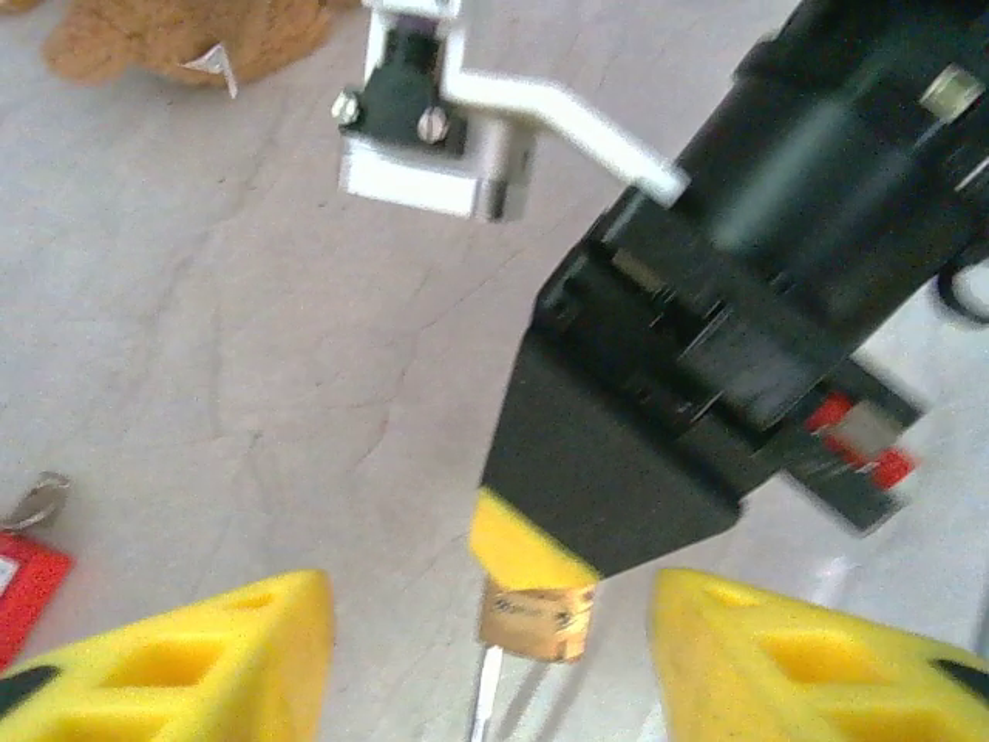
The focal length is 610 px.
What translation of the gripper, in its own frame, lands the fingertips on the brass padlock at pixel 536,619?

right 0.5 in / down 2.3 in / forward 1.9 in

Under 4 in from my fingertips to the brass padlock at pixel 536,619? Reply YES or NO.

YES

